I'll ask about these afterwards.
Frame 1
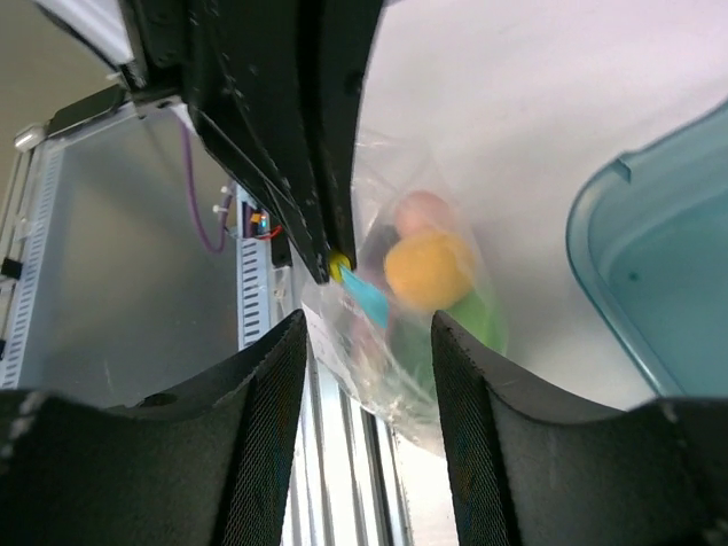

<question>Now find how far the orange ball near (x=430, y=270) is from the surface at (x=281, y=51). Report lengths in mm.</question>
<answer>Approximately 239 mm</answer>
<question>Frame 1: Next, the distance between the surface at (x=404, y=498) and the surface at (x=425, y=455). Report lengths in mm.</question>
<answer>Approximately 39 mm</answer>
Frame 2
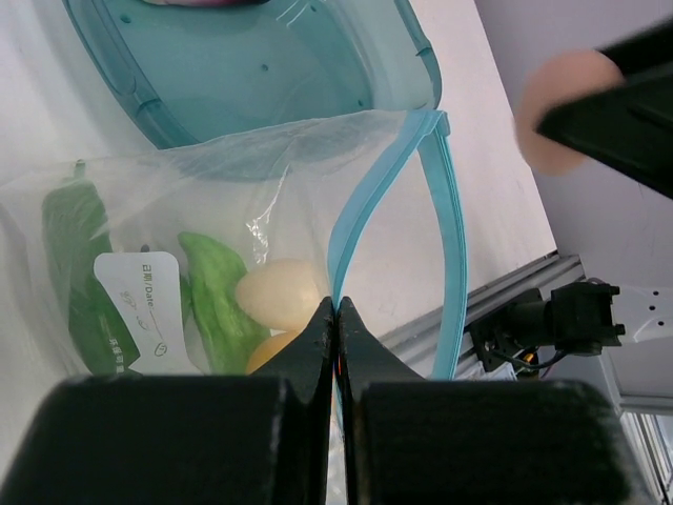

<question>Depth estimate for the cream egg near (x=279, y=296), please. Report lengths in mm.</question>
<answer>Approximately 275 mm</answer>
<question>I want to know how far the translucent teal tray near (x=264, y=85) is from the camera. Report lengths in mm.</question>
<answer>Approximately 431 mm</answer>
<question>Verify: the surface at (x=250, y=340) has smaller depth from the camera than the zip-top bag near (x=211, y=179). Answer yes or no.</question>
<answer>Yes</answer>
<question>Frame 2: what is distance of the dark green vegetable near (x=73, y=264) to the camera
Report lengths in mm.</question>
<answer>Approximately 283 mm</answer>
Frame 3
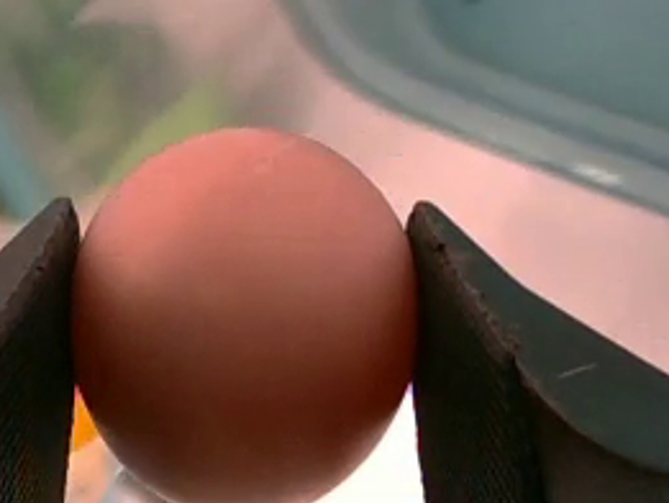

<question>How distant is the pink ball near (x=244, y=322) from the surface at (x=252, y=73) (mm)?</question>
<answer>Approximately 322 mm</answer>
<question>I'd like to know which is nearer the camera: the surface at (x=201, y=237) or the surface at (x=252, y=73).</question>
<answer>The surface at (x=201, y=237)</answer>
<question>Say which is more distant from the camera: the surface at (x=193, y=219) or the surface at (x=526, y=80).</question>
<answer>The surface at (x=526, y=80)</answer>
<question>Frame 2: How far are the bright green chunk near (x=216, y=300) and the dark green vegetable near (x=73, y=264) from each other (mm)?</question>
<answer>Approximately 104 mm</answer>
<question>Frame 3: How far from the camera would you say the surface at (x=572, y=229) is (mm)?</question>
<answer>Approximately 390 mm</answer>
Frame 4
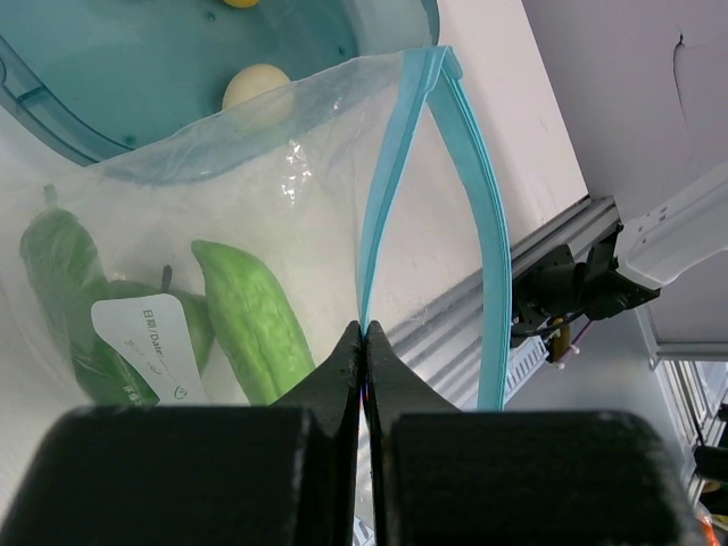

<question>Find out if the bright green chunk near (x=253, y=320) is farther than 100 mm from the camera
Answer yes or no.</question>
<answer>Yes</answer>
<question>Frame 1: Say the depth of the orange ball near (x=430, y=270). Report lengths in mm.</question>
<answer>Approximately 347 mm</answer>
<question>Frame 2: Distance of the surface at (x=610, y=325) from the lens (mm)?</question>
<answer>Approximately 483 mm</answer>
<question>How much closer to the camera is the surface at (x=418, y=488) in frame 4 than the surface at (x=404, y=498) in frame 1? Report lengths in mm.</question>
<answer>340 mm</answer>
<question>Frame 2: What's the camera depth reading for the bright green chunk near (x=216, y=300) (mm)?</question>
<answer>Approximately 280 mm</answer>
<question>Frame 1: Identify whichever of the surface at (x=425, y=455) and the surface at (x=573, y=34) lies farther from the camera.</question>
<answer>The surface at (x=573, y=34)</answer>
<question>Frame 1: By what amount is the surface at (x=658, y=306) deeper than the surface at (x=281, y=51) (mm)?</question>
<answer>Approximately 229 mm</answer>
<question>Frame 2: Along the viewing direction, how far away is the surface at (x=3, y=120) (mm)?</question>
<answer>Approximately 284 mm</answer>
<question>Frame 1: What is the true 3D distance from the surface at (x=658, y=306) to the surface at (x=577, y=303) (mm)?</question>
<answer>Approximately 61 mm</answer>
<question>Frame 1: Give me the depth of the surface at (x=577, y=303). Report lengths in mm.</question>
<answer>Approximately 381 mm</answer>
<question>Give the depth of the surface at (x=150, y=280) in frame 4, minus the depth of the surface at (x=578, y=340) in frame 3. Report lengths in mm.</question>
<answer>190 mm</answer>
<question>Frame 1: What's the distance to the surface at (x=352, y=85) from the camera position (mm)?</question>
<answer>Approximately 142 mm</answer>
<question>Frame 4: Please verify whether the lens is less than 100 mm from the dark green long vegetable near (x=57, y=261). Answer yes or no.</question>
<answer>No</answer>
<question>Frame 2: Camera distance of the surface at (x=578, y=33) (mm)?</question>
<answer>Approximately 728 mm</answer>
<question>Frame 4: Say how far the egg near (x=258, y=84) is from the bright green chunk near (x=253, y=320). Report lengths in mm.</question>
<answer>Approximately 191 mm</answer>
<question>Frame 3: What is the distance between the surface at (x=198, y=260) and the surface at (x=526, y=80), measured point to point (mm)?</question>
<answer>Approximately 299 mm</answer>
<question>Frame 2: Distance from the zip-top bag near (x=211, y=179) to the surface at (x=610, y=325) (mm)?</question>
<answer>Approximately 473 mm</answer>
